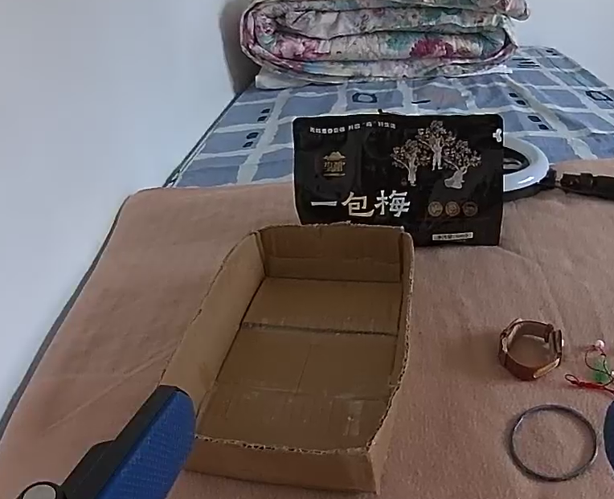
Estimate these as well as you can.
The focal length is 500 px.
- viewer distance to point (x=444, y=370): 16 inches
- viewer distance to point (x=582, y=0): 56 inches
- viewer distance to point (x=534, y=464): 12 inches
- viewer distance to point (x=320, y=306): 19 inches
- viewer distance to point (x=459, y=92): 43 inches
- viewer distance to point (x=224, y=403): 16 inches
